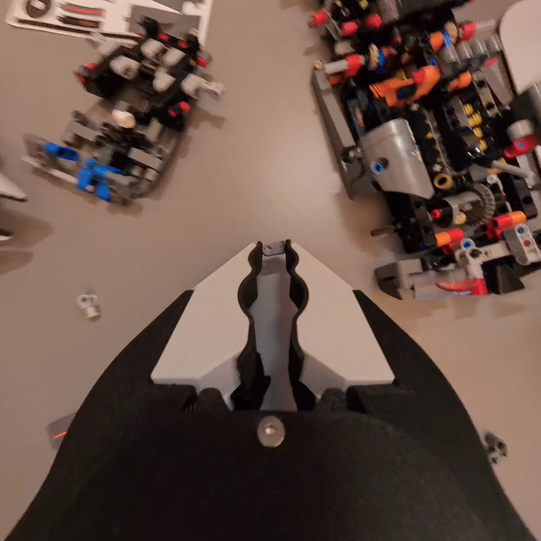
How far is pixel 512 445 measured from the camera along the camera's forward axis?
15.7 cm

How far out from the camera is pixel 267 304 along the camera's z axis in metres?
0.167

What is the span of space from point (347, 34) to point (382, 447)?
0.214 meters

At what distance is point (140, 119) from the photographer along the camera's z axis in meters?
0.169

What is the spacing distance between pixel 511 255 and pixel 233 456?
0.619 feet

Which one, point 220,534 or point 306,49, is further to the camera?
point 306,49

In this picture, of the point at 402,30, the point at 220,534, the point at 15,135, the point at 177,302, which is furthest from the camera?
the point at 15,135

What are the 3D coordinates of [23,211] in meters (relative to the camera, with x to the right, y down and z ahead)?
(-0.178, -0.043, 0.174)

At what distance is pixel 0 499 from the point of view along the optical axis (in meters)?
0.158

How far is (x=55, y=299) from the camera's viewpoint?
16.9cm

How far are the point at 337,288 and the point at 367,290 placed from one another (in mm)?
84

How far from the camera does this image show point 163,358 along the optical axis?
69 millimetres

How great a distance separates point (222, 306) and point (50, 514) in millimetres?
57

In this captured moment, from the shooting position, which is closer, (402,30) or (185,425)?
(185,425)

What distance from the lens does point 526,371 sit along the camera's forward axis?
0.527 feet

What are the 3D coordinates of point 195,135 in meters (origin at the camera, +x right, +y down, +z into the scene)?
(-0.056, -0.101, 0.178)

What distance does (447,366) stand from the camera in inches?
6.37

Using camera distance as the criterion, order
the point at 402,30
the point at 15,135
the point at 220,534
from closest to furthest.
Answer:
the point at 220,534 → the point at 402,30 → the point at 15,135

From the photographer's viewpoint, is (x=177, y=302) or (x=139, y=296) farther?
(x=139, y=296)

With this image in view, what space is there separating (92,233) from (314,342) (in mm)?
179

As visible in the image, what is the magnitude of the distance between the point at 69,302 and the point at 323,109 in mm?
228

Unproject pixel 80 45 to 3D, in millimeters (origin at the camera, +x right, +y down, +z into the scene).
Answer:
(-147, -174, 184)

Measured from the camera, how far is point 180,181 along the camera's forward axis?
0.574 ft
